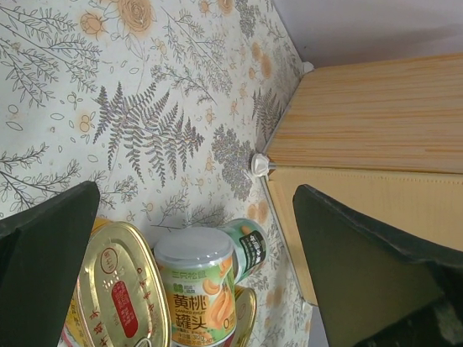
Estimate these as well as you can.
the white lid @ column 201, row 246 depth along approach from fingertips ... 42 millimeters
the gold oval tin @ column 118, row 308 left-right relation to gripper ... left
